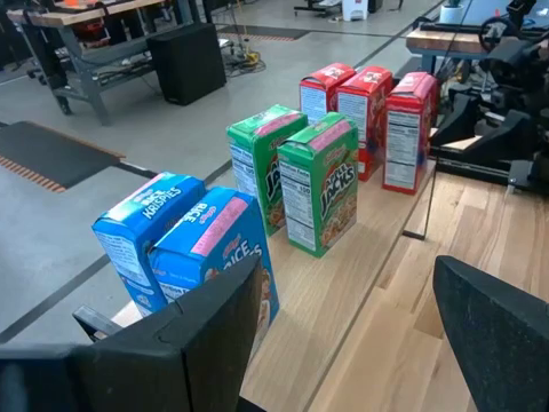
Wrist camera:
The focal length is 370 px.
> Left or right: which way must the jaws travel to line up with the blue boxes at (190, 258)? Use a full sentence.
Compared with the jaws, the blue boxes at (190, 258) is off to the left.
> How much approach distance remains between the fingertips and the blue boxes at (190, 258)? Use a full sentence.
In the pointing direction, the distance still to close between the jaws and the blue boxes at (190, 258) is 3.8 inches.
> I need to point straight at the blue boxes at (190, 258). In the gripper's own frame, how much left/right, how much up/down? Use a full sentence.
In the gripper's frame, pointing the fingers straight at the blue boxes at (190, 258) calls for a shift of 3.4 inches left and 1.8 inches down.
